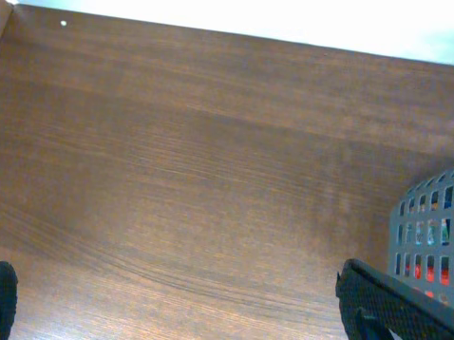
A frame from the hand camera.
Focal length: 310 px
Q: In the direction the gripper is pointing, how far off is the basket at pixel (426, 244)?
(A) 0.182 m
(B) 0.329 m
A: A
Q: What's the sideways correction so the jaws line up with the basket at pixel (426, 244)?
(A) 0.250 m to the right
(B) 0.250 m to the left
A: A
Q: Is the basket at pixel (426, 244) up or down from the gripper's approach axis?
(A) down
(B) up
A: A
